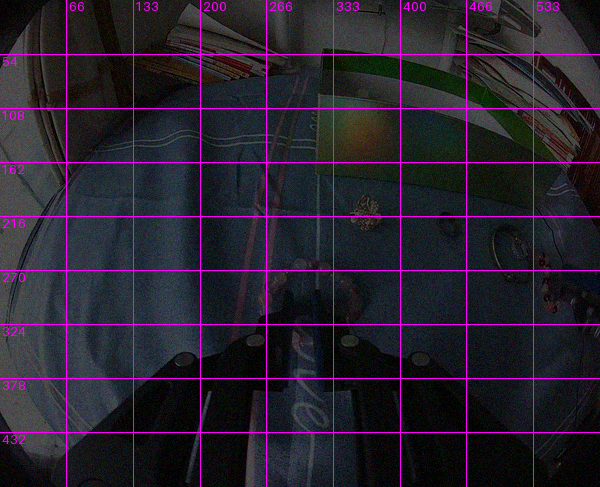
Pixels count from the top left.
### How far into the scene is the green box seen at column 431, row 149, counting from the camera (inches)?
5.8 inches

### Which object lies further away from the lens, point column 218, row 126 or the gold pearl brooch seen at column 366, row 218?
Point column 218, row 126

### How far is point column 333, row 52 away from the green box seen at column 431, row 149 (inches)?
8.4 inches

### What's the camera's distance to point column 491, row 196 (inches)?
6.8 inches

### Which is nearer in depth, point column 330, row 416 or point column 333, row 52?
Point column 330, row 416

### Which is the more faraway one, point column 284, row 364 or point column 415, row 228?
Point column 415, row 228

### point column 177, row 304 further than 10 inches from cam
No

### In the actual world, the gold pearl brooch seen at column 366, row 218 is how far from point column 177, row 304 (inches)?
5.4 inches

